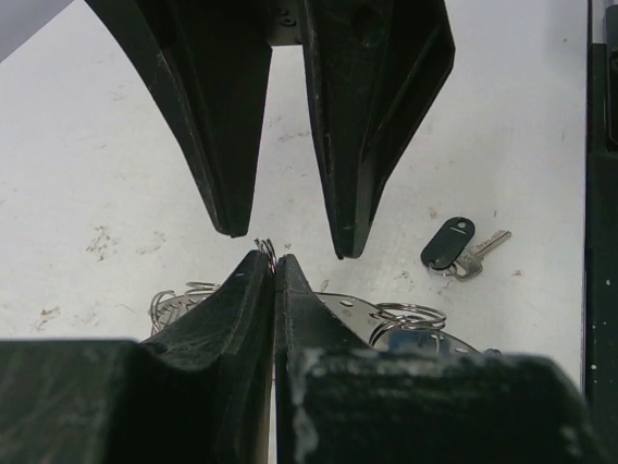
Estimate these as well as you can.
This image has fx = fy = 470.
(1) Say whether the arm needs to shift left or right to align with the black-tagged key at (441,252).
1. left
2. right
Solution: 2. right
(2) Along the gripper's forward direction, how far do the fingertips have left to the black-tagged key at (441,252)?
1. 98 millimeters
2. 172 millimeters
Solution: 1. 98 millimeters
